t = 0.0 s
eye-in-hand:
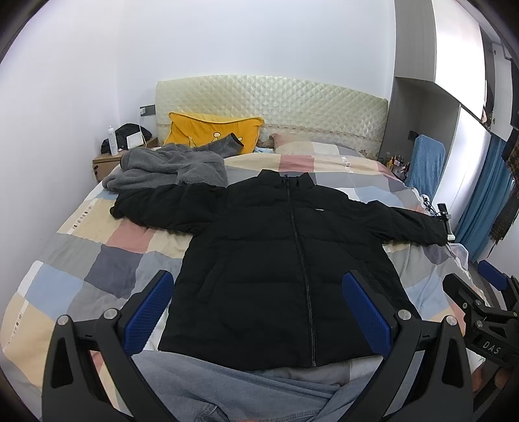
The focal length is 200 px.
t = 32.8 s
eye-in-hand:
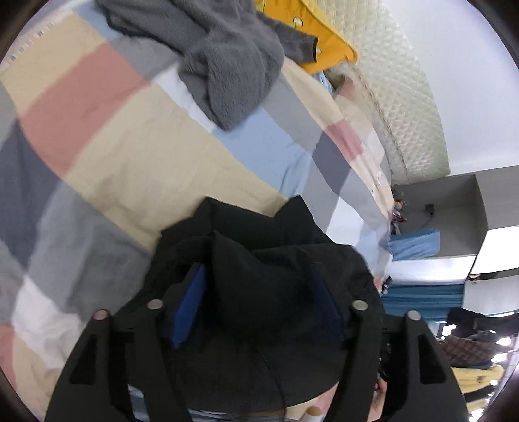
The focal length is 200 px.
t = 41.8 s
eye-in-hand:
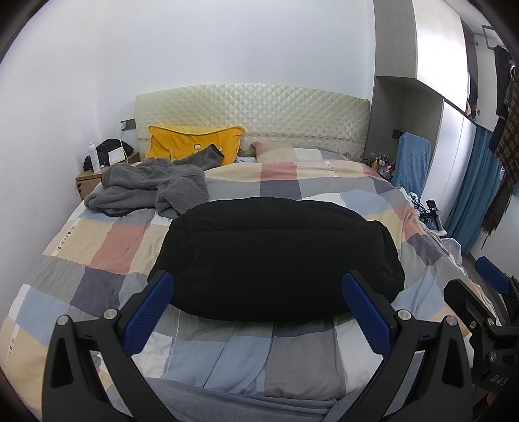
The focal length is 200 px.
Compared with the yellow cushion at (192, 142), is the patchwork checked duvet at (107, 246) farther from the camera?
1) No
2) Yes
1)
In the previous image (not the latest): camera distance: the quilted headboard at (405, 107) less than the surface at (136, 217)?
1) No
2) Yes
1)
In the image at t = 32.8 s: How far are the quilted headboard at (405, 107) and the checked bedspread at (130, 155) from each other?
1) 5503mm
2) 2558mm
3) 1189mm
3)
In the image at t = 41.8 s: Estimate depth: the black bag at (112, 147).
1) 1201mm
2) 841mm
1)
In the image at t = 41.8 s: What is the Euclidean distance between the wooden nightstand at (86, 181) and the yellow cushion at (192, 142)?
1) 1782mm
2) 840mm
2)
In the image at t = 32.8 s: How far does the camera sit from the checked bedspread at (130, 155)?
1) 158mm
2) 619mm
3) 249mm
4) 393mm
3)
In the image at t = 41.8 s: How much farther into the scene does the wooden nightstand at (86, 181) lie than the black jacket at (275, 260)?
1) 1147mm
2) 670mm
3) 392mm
2)
